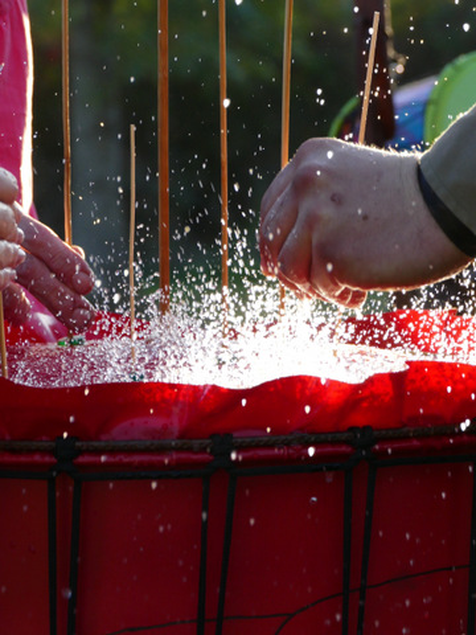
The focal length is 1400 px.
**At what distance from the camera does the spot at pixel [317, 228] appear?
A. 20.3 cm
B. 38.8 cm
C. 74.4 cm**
C. 74.4 cm

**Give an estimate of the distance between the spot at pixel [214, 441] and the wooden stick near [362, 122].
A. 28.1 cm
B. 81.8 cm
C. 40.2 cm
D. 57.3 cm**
A. 28.1 cm

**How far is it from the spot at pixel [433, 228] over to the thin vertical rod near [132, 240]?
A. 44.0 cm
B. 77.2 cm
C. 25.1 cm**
C. 25.1 cm

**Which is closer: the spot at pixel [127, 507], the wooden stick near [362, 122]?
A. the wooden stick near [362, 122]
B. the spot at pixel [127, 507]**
B. the spot at pixel [127, 507]

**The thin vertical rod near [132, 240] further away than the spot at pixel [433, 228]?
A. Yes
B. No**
A. Yes

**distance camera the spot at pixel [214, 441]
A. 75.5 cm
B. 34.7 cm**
A. 75.5 cm

